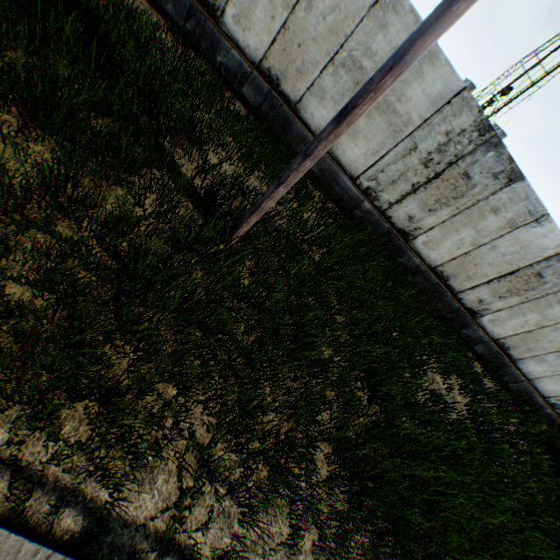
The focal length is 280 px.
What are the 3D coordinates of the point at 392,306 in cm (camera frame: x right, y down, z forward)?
(285, 68, 710)

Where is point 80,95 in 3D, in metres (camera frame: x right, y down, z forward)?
(-2.64, -2.44, 3.71)

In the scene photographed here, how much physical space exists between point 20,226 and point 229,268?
229 cm

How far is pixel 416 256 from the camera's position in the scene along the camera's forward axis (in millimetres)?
8500

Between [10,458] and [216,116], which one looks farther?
[216,116]

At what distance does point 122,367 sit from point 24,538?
1.36 m

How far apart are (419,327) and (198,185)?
6.48 meters

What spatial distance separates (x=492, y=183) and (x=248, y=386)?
731 centimetres

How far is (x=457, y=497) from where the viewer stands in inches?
205

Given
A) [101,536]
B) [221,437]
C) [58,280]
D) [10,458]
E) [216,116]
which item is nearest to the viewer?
[10,458]

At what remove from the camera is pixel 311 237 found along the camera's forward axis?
6.12 meters

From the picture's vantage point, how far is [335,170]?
7641 mm

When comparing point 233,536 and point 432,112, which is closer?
point 233,536

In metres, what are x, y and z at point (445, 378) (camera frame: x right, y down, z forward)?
(4.60, 2.73, 7.77)

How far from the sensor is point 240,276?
13.3ft

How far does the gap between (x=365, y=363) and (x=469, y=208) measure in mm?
5119

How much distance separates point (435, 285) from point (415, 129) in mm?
4733

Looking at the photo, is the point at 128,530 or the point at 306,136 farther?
the point at 306,136

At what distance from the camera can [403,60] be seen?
2.59m

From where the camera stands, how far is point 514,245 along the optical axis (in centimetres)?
746

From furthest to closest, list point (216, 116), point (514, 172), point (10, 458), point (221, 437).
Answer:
point (514, 172)
point (216, 116)
point (221, 437)
point (10, 458)

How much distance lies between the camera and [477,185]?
22.5 feet

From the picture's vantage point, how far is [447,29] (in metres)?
2.42
